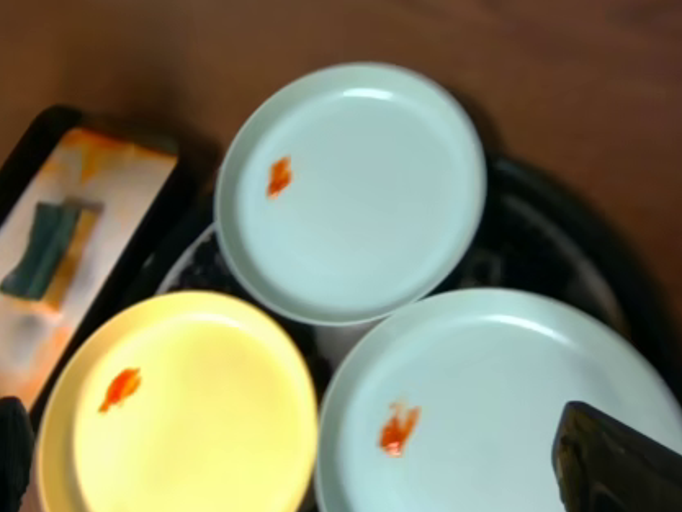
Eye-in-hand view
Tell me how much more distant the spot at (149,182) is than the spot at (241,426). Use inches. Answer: 4.1 inches
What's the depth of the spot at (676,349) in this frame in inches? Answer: 11.9 inches
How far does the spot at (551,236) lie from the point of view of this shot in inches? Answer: 13.6 inches
